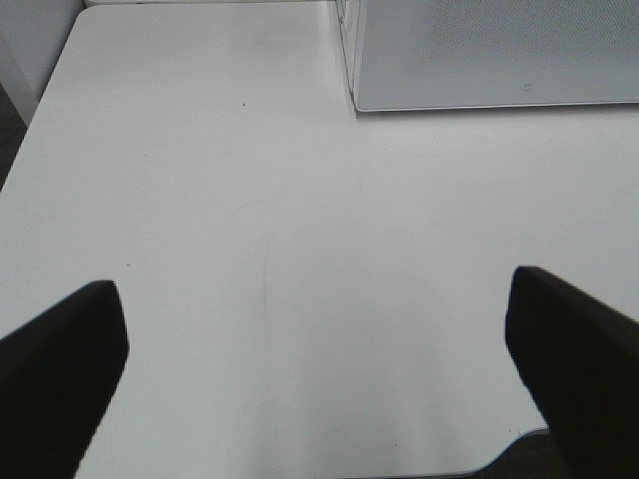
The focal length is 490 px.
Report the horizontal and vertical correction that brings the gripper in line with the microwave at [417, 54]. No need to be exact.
Right 10 centimeters / up 5 centimeters
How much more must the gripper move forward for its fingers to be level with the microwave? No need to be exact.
40 centimeters
